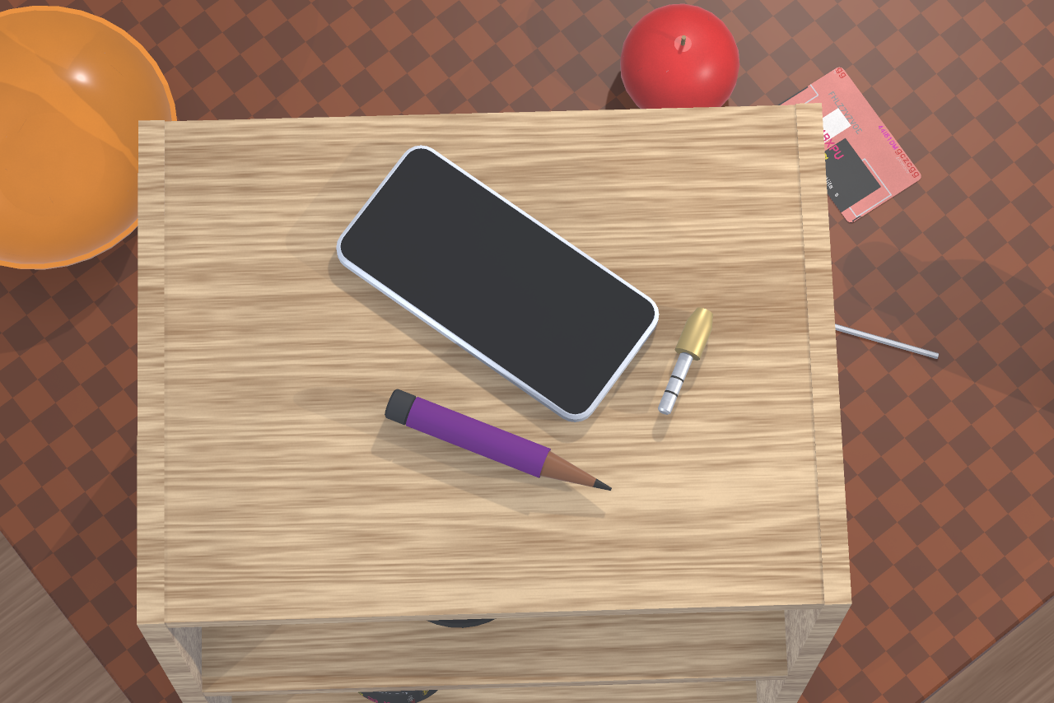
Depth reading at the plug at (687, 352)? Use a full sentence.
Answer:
The scene depth at the plug at (687, 352) is 1.44 metres.
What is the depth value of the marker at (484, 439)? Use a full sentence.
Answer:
The marker at (484, 439) sits 1.42 metres from the camera.
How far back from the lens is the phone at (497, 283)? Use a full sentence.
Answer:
From where the picture was taken, the phone at (497, 283) is about 1.45 metres away.
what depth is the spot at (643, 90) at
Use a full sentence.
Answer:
The image puts the spot at (643, 90) at a depth of 1.85 metres.
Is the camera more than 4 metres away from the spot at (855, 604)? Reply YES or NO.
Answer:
NO.
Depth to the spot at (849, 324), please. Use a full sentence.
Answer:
In camera coordinates, the spot at (849, 324) has a depth of 1.86 metres.
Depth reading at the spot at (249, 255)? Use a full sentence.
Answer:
From the viewpoint of this photo, the spot at (249, 255) is 1.46 metres away.
